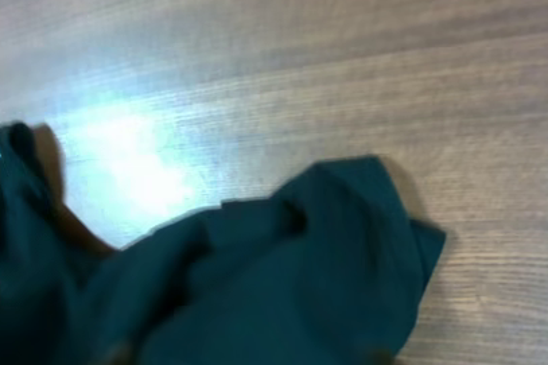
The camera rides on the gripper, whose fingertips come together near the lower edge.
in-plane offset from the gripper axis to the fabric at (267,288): right by 0.6 centimeters and down by 7.5 centimeters
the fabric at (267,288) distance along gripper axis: 13.2 centimeters
